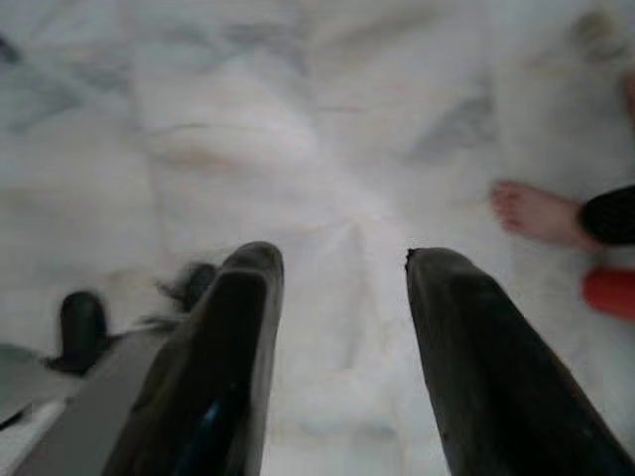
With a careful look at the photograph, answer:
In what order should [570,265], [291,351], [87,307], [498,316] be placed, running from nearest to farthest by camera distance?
[498,316], [87,307], [291,351], [570,265]

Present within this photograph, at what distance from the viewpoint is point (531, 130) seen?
841 millimetres

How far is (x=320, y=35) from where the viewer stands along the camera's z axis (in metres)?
0.661

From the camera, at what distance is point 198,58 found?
638mm

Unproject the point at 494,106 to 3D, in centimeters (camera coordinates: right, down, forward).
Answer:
(36.0, -25.9, 81.5)

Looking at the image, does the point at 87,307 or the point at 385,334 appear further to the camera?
the point at 385,334

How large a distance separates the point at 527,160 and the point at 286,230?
0.535 m

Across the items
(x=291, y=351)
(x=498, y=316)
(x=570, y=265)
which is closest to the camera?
(x=498, y=316)

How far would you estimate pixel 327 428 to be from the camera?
26.07 inches

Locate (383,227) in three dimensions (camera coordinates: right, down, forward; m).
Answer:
(0.109, -0.010, 0.670)

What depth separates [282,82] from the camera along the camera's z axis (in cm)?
65.1

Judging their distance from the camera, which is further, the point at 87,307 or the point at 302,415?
the point at 302,415

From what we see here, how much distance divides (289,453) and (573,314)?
2.062ft

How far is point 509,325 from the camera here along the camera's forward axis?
2.46 inches

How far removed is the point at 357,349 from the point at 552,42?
0.773 meters

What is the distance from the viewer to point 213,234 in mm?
641

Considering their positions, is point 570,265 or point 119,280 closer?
point 119,280

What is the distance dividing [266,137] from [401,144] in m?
0.228

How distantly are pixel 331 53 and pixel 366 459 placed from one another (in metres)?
0.678

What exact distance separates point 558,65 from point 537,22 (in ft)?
0.339

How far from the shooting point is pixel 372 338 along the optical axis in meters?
0.669

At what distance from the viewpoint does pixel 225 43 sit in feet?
2.105

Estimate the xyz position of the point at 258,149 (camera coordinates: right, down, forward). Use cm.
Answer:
(-9.5, -13.6, 64.8)
